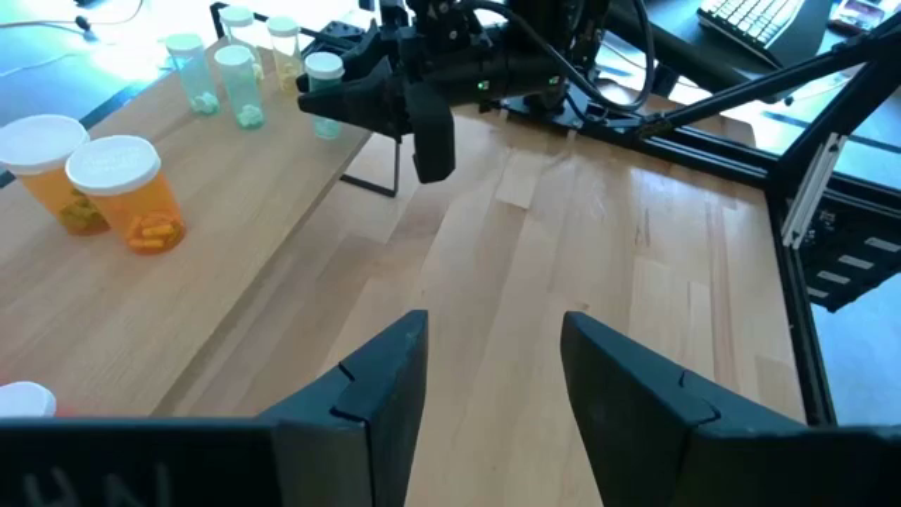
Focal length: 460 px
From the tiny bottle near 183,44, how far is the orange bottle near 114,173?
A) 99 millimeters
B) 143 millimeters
B
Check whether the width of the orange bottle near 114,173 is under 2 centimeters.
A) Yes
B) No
B
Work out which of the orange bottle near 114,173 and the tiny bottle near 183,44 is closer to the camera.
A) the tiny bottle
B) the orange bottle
B
